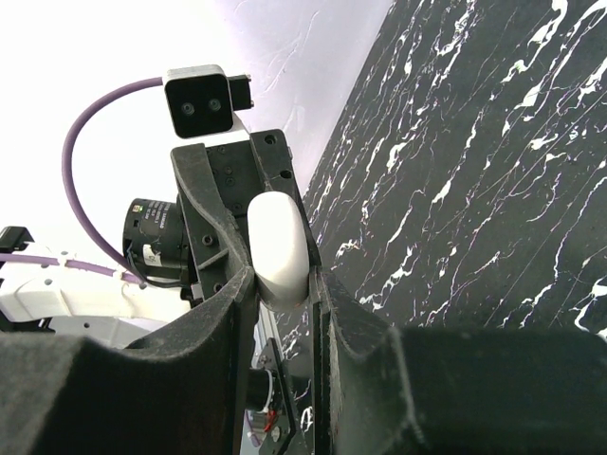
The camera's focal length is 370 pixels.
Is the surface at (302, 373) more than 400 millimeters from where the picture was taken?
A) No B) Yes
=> B
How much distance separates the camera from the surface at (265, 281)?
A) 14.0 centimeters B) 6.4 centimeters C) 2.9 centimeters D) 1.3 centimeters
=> A
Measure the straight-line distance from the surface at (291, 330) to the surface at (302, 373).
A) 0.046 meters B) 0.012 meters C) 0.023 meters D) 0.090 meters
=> D
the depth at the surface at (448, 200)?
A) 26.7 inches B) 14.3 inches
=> B
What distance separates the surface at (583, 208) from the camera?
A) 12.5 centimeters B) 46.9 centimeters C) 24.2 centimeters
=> C
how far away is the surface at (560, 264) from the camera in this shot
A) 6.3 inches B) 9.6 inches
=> B
